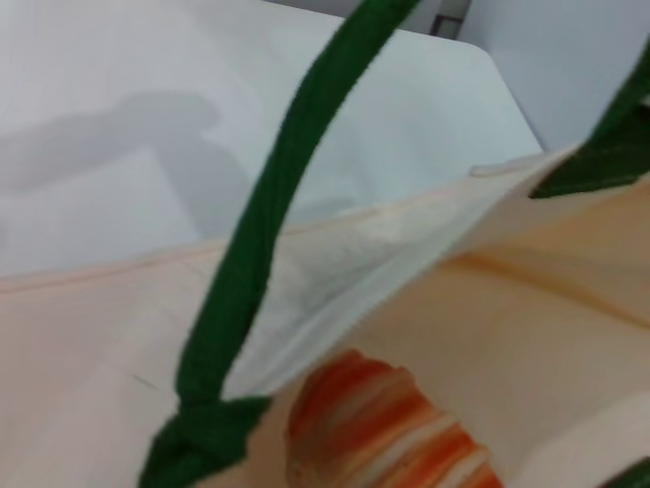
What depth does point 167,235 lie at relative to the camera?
38.4 cm

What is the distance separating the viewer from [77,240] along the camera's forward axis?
364mm

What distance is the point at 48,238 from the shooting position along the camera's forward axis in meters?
0.36

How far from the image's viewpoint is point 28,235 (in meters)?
0.36

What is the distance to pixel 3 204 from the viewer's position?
36.9cm

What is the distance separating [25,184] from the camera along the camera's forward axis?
1.258ft

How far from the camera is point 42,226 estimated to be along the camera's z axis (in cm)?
36.5
